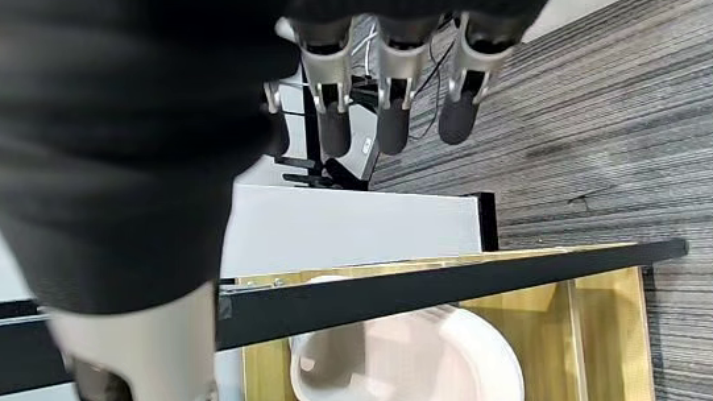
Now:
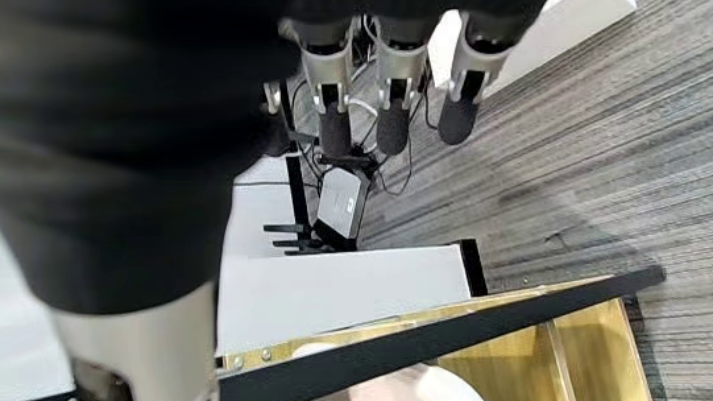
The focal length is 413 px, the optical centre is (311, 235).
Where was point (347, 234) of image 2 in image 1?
[360, 175]
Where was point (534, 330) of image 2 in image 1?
[553, 287]
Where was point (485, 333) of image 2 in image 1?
[514, 280]
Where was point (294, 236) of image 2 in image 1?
[305, 172]
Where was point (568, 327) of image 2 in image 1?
[581, 289]
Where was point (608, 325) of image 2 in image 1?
[621, 291]
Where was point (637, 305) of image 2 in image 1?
[652, 276]
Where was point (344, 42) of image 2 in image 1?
on the gripper
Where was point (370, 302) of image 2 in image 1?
[380, 245]
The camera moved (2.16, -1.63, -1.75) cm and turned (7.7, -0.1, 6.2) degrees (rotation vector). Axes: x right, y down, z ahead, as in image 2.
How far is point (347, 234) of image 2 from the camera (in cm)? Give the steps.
In image 1: (360, 175)
Lens distortion: small
Corrected for the turn = (360, 175) rotated by (-7.7, 0.1, -6.2) degrees = (356, 226)
Disparity in x = 356 − 347 = 9 px, too small to triangulate
Depth by eye ≈ 96.9 cm
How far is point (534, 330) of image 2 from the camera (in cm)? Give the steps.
In image 1: (553, 287)
Lens distortion: small
Corrected for the turn = (553, 287) rotated by (-7.7, 0.1, -6.2) degrees = (567, 317)
Disparity in x = 567 − 534 = 33 px
Pixels from centre = 567 − 311 = 256 px
Depth = (focal length × move right − pixels from centre × move ahead) ÷ disparity = (413 × 2.16 − 256 × (-1.75)) ÷ 33 = (892.08 − (-448)) ÷ 33 = 1340.08 ÷ 33 = 40.6 cm
